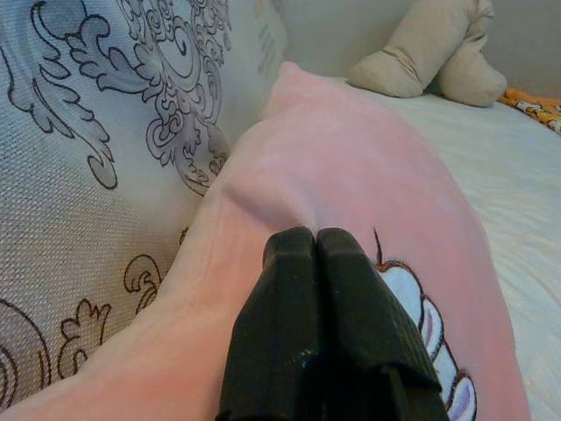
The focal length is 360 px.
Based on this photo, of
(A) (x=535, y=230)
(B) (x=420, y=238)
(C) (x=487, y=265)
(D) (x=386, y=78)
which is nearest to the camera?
(B) (x=420, y=238)

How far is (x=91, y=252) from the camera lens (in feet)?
0.500

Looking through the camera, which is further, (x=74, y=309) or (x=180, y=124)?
(x=180, y=124)

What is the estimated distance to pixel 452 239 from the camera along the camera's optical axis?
0.186 metres

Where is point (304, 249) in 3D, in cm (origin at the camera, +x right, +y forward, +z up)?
(0.5, 8.1, -0.9)

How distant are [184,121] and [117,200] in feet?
0.306

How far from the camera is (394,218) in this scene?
0.154 meters

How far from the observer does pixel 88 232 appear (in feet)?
0.498

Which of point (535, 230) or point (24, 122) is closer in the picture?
point (24, 122)

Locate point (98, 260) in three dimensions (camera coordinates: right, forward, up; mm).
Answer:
(-80, 155, -22)

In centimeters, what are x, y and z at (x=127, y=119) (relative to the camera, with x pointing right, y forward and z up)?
(-8.1, 18.6, 4.7)

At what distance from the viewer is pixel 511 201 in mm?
628

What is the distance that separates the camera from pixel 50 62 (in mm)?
147

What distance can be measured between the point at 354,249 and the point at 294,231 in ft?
0.082

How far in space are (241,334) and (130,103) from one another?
16.7 cm

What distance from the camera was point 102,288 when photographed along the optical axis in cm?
15.5

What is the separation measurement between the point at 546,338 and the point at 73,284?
44.1 cm

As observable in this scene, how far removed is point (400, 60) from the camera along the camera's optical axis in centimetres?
110.3

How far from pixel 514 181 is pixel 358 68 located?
0.629m

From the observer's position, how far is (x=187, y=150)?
0.796ft

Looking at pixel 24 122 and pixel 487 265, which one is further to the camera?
pixel 487 265

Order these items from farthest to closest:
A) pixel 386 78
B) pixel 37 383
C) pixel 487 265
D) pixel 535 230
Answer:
pixel 386 78 > pixel 535 230 > pixel 487 265 > pixel 37 383

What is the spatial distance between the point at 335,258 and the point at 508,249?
20.71 inches
